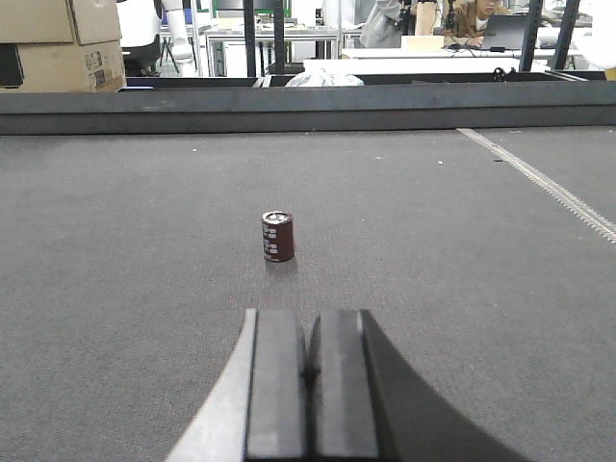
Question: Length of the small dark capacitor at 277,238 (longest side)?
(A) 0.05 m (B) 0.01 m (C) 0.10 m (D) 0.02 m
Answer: (A)

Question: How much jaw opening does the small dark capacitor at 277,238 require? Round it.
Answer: 0.03 m

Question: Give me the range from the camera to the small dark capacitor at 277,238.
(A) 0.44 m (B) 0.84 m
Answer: (A)

